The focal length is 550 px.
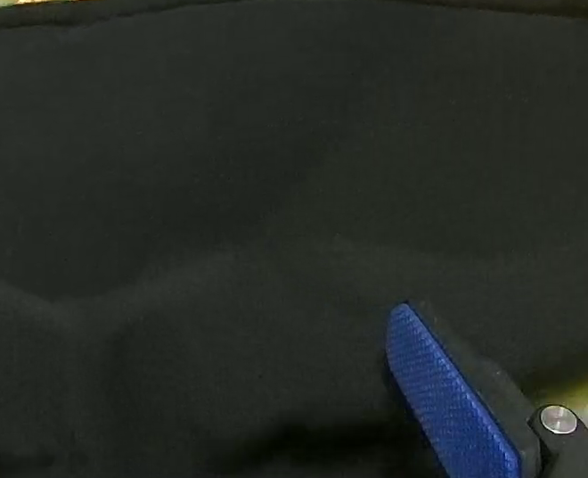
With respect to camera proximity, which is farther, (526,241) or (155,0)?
(155,0)

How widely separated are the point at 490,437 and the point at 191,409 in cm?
7.9

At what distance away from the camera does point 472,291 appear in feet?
0.53

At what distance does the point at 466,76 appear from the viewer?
0.23 m

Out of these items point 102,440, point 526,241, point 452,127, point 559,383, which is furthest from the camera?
point 452,127

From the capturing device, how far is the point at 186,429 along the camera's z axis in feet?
0.43

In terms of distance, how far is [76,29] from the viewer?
220mm

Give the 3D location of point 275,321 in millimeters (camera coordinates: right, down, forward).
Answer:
(-4, 23, 151)

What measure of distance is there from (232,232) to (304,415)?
0.06m

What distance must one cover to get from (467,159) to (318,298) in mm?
87

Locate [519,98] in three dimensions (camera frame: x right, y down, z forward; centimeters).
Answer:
(10.2, -5.6, 22.2)

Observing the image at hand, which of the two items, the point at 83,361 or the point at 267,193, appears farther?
the point at 267,193

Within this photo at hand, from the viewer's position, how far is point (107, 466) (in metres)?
0.12

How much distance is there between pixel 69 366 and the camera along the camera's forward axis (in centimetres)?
13.7

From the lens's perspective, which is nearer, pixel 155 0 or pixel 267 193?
pixel 267 193

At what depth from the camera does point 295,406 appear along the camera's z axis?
136 millimetres

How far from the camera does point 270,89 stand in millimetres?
210

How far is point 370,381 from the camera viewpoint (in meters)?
0.14

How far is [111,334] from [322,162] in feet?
0.31

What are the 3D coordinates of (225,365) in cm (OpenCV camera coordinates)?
(-1.7, 3.3, 14.1)

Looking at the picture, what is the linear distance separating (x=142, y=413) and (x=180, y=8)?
0.584 ft

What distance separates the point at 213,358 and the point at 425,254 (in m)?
0.07

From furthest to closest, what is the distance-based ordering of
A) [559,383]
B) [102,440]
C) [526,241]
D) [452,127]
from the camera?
[452,127] > [526,241] > [559,383] > [102,440]
